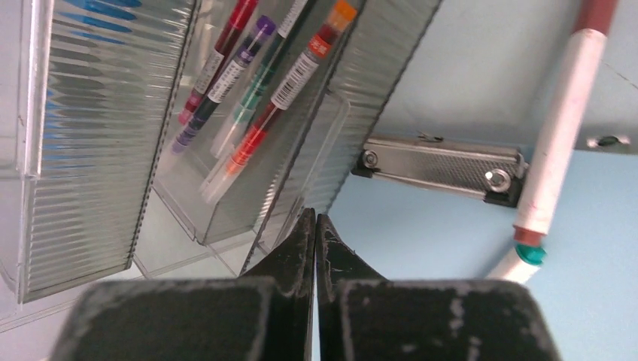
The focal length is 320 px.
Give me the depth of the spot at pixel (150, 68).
Estimated at 130 mm.
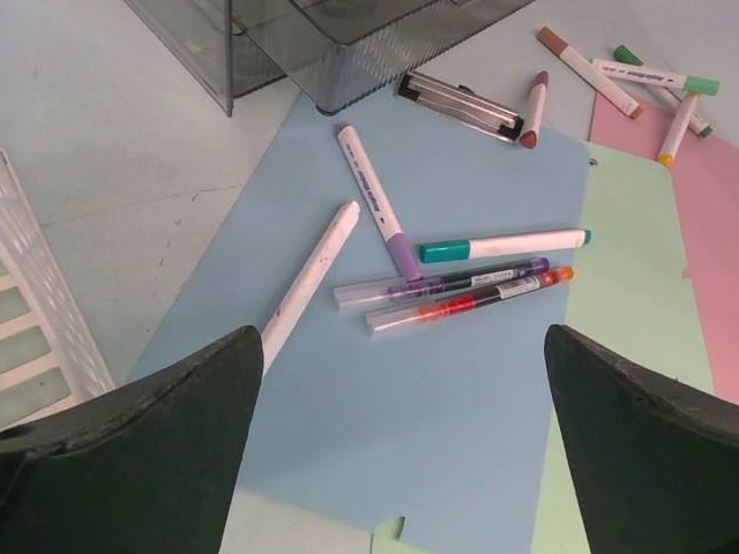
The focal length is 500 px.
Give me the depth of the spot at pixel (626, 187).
Estimated at 374 mm.
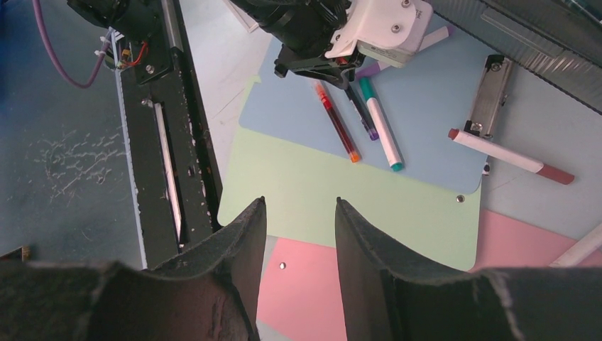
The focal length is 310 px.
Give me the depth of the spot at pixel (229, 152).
Estimated at 434 mm.
